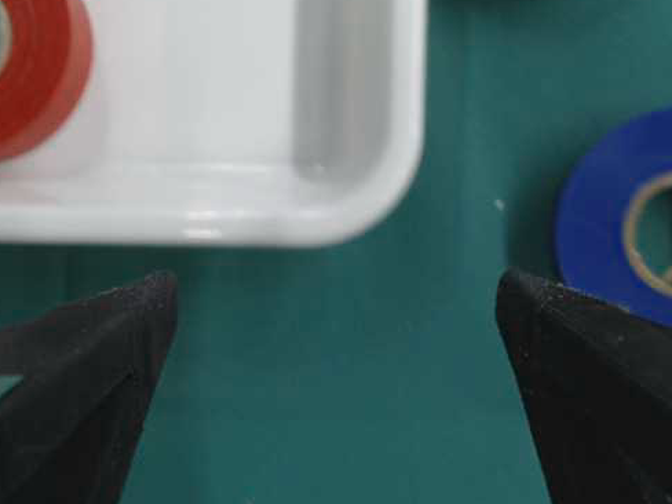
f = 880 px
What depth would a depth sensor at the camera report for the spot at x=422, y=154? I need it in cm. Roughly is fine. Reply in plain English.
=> By my estimate, the spot at x=422, y=154 is 28 centimeters from the camera.
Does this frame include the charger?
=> no
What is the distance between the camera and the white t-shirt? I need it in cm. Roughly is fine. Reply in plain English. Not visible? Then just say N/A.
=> N/A
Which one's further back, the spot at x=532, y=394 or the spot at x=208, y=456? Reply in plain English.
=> Seen from the camera, of the spot at x=532, y=394 and the spot at x=208, y=456 the further one is the spot at x=208, y=456.
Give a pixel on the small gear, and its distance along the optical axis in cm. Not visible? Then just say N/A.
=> N/A
